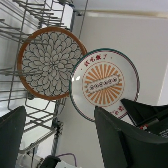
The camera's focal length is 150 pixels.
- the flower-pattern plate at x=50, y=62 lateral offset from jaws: left 1.6 in
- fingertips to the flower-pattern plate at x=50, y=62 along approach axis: 10.8 in
